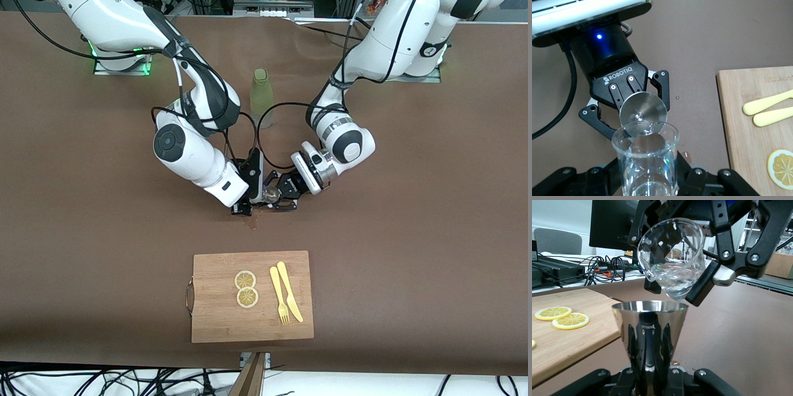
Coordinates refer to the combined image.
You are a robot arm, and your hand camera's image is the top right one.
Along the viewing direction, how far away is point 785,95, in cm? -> 28.1 cm
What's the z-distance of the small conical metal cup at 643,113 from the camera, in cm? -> 16.5 cm
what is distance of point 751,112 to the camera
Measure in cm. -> 27.2 cm
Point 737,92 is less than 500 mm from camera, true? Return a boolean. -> true
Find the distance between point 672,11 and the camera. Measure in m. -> 0.363 m
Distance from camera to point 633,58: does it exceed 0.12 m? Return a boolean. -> true
